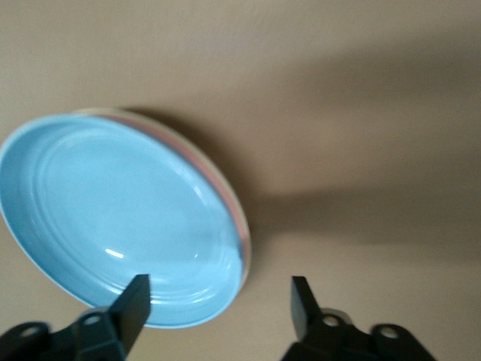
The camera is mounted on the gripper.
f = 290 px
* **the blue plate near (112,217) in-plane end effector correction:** Left 0.100 m, up 0.019 m.
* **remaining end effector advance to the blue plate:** 0.088 m.
